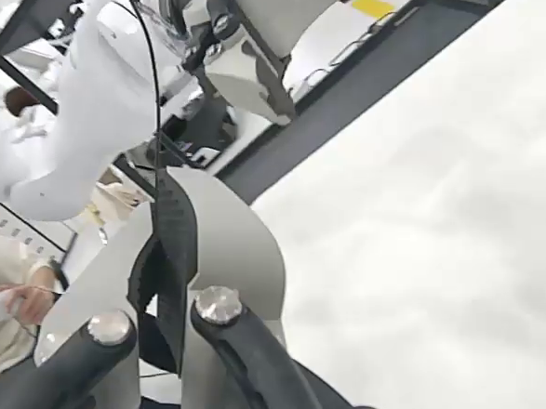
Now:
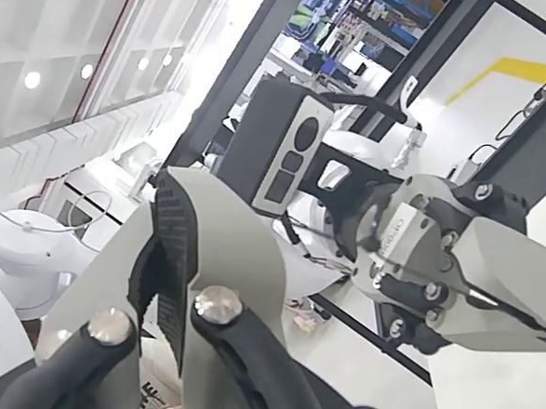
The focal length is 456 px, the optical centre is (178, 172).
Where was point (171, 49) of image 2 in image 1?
out of view
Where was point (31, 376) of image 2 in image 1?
on the gripper
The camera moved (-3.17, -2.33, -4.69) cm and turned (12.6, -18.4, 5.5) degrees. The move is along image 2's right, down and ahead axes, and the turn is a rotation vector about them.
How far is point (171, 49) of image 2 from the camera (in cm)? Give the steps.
In image 1: out of view, so can't triangulate
Estimated depth ≈ 585.6 cm
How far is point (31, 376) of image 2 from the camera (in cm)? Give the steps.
In image 1: it moves with the camera, so can't triangulate
Estimated depth ≈ 7.4 cm
